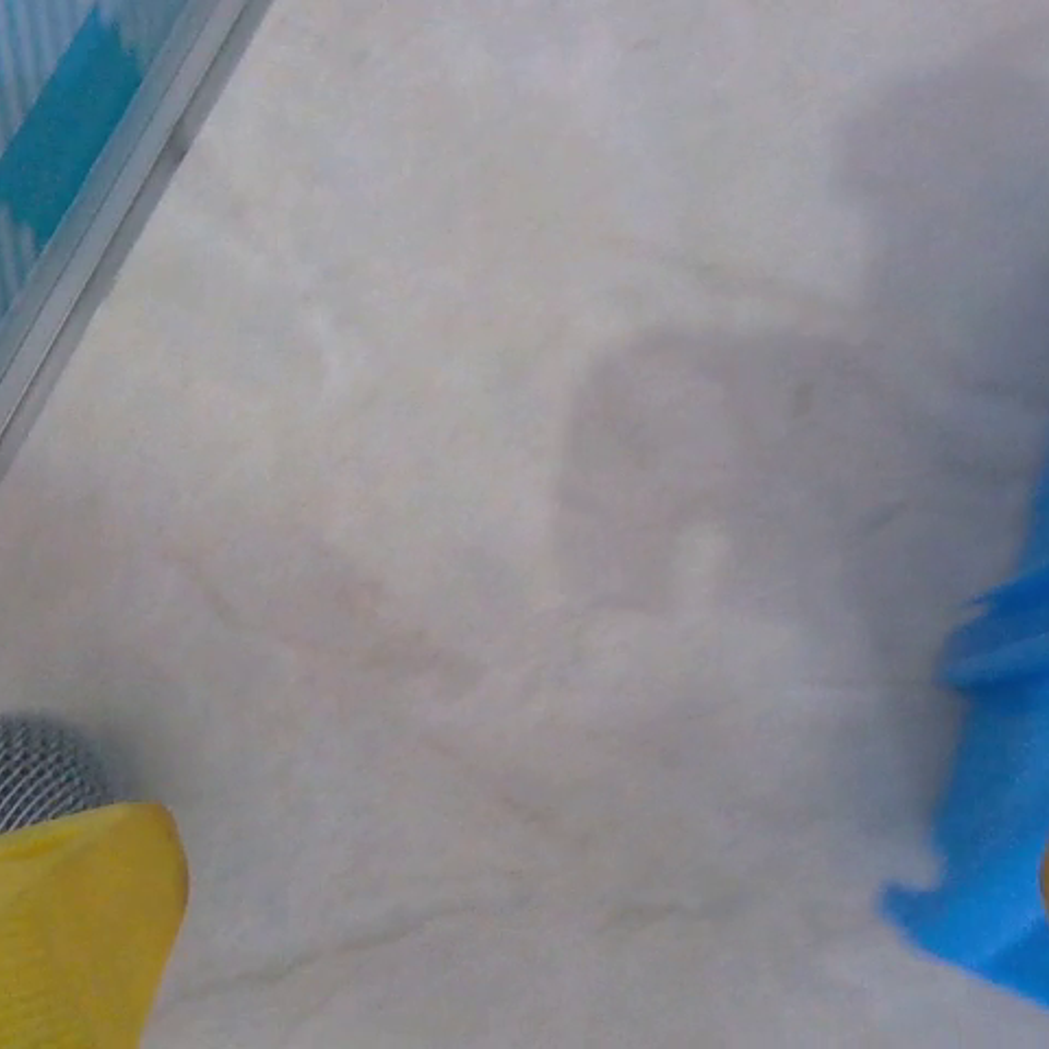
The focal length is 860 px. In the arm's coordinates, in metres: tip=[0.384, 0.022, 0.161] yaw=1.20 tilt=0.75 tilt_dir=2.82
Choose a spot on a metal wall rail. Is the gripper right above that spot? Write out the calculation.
Metal wall rail: at (71, 307)
Spot straight below the gripper: (632, 815)
Offset right in the picture: about -0.187 m
Offset up in the picture: about 0.162 m
Picture right, in the arm's axes = (cos(yaw), sin(yaw)) = (cos(1.20), sin(1.20)) = (0.362, 0.932)
Picture up, in the arm's axes = (-sin(yaw), cos(yaw)) = (-0.932, 0.362)
Move = offset right * picture right + offset up * picture up = -0.187 * (0.362, 0.932) + 0.162 * (-0.932, 0.362) = (-0.219, -0.116) m
Target = tip + move = (0.384, 0.022) + (-0.219, -0.116) = (0.165, -0.094) m
Length of the move = sqrt((-0.219)^2 + (-0.116)^2) = 0.248 m
Lined up (within 0.02 m)? 0.248 >= 0.02, so no
